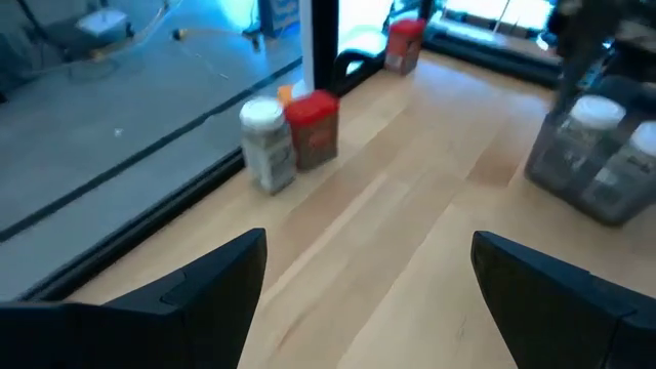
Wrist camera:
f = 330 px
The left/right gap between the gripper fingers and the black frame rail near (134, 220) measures 22.4 centimeters to the left.
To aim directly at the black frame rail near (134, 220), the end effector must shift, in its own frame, down.
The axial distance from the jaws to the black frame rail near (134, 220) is 22.7 centimeters.
